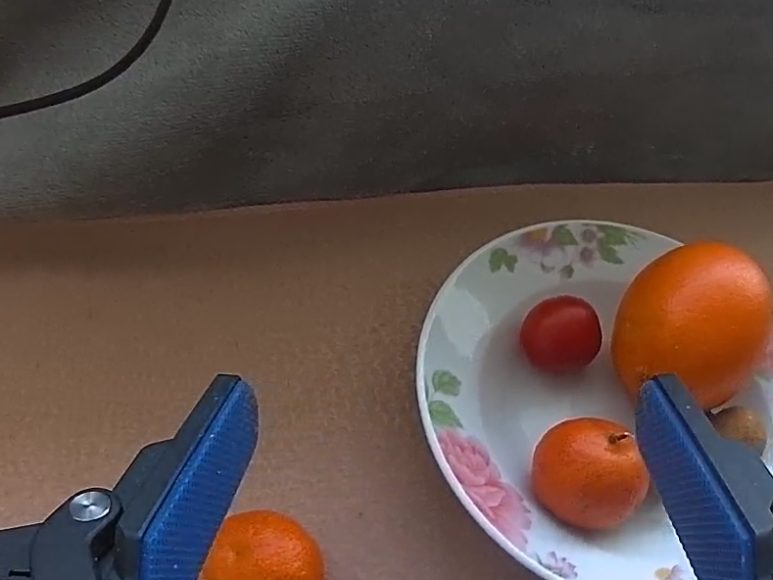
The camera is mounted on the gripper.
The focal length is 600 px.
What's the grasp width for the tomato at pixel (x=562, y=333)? 34mm
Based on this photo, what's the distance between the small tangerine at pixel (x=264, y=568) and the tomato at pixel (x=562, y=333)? 140mm
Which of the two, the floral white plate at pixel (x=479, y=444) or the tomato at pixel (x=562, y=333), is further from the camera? the tomato
